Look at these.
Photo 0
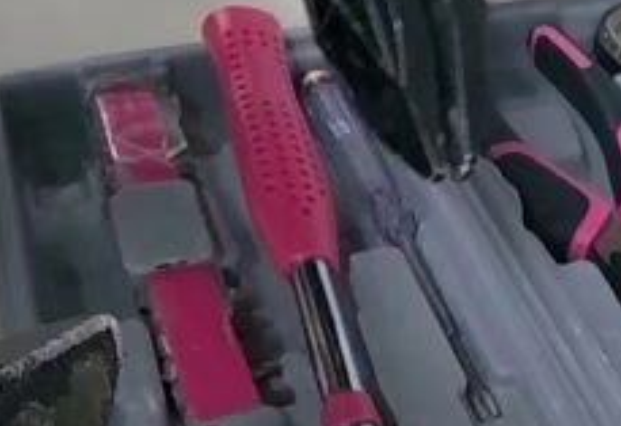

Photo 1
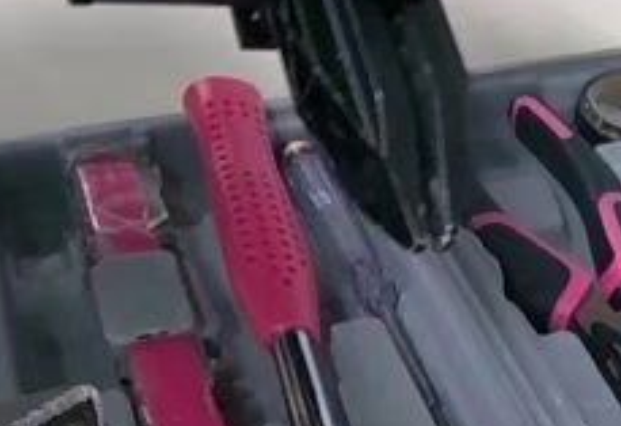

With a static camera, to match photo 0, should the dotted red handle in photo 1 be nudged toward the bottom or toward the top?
Toward the top.
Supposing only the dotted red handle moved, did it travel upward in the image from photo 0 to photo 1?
No.
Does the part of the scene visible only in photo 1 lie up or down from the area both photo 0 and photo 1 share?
Up.
